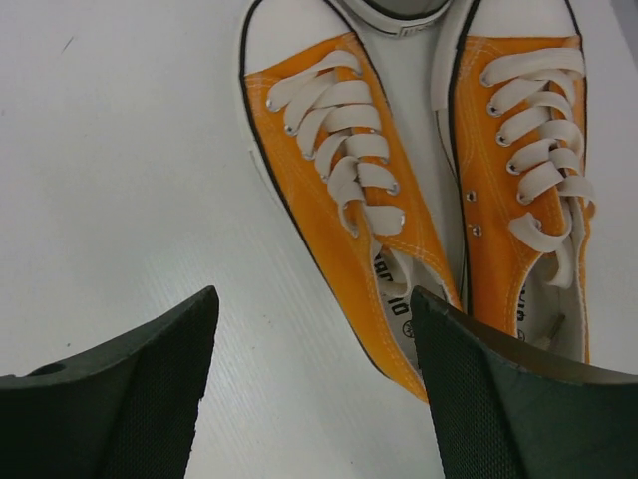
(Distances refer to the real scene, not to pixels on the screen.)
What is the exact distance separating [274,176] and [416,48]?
0.416 feet

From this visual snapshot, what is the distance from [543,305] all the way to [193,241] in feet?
0.746

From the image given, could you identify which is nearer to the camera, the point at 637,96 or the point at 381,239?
the point at 381,239

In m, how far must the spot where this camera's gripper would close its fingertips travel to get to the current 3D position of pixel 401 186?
0.080

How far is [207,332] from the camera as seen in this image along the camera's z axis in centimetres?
13.3

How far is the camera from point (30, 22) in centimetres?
24.9

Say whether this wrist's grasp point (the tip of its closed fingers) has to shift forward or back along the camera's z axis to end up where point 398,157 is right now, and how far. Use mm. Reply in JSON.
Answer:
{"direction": "forward", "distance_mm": 53}

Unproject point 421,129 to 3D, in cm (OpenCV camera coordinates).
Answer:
(6.8, -7.3, 25.5)

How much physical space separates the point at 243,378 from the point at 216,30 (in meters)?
0.231

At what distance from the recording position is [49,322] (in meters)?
0.262

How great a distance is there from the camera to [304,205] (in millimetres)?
221

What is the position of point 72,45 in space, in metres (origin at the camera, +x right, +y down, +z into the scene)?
(-0.159, -0.126, 0.250)

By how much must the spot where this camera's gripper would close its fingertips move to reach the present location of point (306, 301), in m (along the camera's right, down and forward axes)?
(-0.005, 0.020, 0.113)

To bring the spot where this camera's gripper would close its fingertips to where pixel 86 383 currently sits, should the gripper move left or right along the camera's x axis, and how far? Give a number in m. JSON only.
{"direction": "left", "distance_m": 0.037}

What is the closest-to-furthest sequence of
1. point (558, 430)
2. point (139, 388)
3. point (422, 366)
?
point (558, 430) → point (139, 388) → point (422, 366)

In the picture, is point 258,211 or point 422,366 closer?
point 422,366

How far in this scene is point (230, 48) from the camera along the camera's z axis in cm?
25.0

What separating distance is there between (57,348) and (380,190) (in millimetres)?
241

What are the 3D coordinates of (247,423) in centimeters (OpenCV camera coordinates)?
(-4.8, 12.6, 26.7)

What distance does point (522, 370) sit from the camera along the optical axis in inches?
2.74

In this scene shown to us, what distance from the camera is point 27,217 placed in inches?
10.13

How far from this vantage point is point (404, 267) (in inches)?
8.13

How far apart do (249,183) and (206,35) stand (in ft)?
0.324

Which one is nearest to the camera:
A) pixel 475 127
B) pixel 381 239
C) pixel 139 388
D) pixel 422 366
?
pixel 139 388

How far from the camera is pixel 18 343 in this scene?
0.263m

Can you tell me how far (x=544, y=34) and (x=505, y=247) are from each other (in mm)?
116
